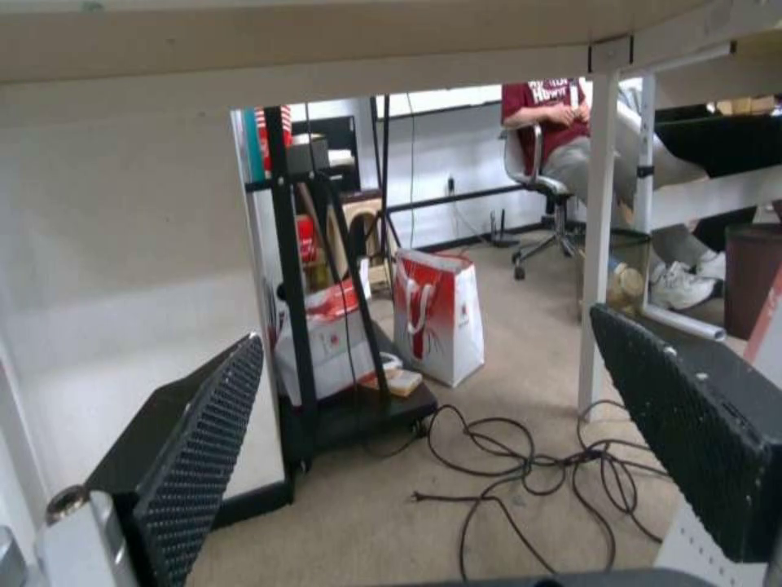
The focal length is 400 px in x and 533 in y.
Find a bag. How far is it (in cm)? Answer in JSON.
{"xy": [438, 327], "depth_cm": 128.8}
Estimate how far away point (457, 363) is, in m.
1.287
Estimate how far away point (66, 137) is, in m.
0.677
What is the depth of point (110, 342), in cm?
75.1
